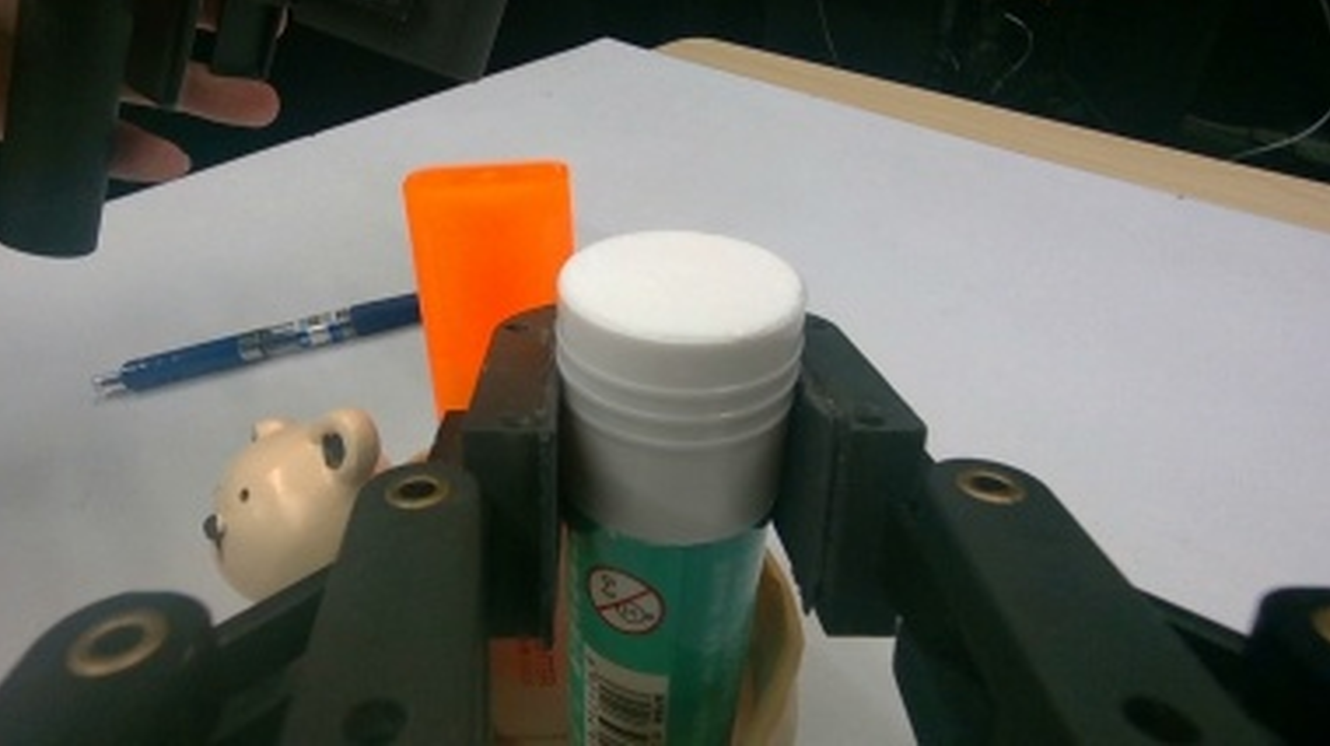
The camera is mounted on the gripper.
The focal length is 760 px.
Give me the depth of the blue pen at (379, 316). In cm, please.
approx. 29.7 centimetres

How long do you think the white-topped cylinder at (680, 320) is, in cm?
approx. 3.7 centimetres

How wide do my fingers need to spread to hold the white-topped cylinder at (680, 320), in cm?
approx. 2.5 centimetres

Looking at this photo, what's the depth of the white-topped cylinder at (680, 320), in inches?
approx. 3.1 inches

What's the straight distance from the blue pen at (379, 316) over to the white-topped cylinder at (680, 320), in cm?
approx. 23.7 centimetres

